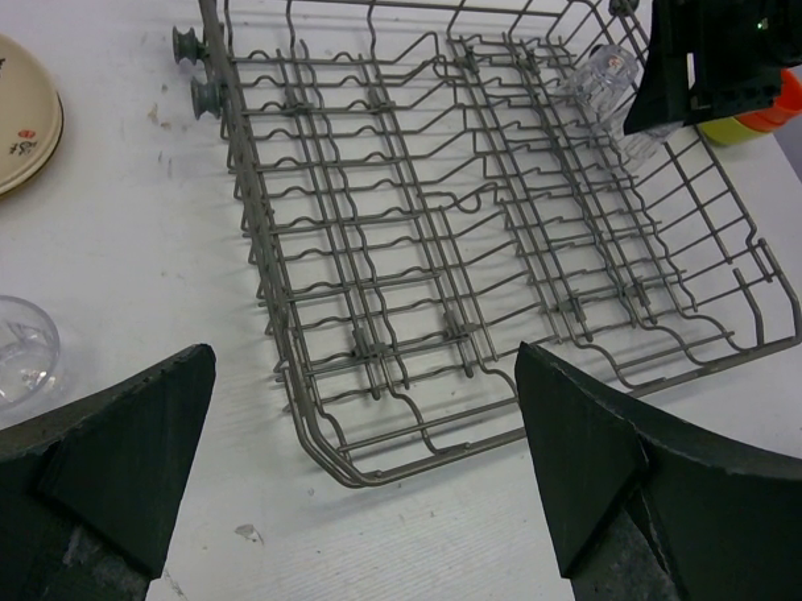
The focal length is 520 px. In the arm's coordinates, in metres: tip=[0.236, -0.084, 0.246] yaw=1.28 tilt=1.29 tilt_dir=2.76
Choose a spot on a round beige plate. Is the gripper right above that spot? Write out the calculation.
Round beige plate: pixel (8, 106)
Where the gripper would land: (265, 464)
Gap right in the picture ≈ -0.209 m
Gap up in the picture ≈ 0.236 m
Picture right, in the arm's axes = (cos(yaw), sin(yaw)) = (cos(1.28), sin(1.28)) = (0.287, 0.958)
Picture up, in the arm's axes = (-sin(yaw), cos(yaw)) = (-0.958, 0.287)
Move = gap right × picture right + gap up × picture up = -0.209 × (0.287, 0.958) + 0.236 × (-0.958, 0.287) = (-0.286, -0.132) m
Goal = tip + move = (0.236, -0.084) + (-0.286, -0.132) = (-0.050, -0.216) m
Distance to move = √((-0.286)² + (-0.132)²) = 0.315 m
Lined up (within 0.02 m)? 0.315 ≥ 0.02, so no
